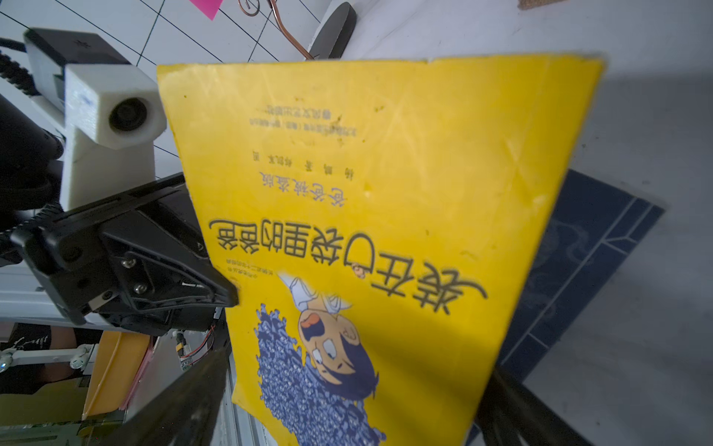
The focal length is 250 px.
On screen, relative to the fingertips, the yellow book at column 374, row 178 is higher.
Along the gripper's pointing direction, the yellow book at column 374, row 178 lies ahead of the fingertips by 1.1 cm.
